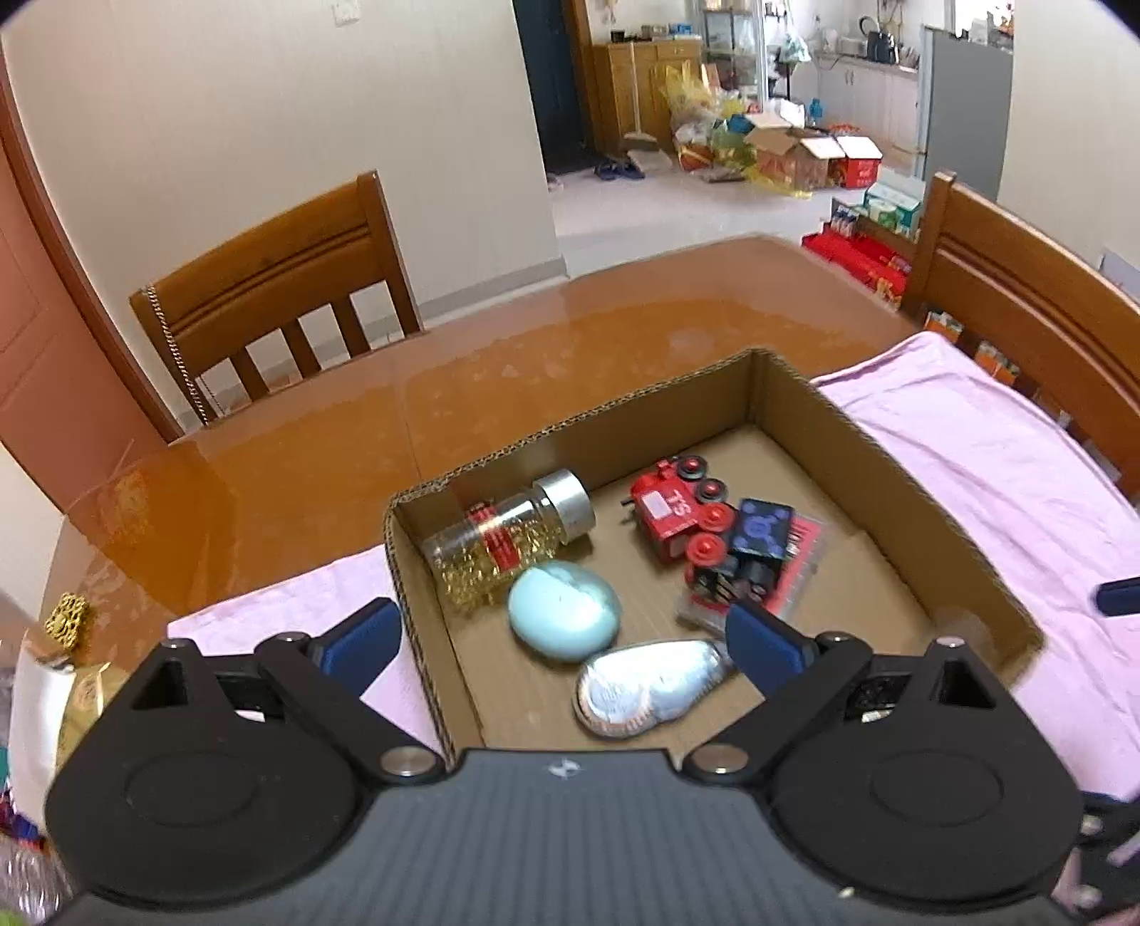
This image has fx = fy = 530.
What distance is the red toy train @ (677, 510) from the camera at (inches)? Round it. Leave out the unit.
11
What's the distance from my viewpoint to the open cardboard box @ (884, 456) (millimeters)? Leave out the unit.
239
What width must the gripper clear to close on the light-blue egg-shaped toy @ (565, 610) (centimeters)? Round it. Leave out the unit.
6
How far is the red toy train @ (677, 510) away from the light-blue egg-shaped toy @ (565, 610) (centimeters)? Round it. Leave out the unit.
8
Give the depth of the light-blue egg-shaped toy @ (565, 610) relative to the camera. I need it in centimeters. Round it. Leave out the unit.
25
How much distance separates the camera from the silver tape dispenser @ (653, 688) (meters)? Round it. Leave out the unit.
0.23
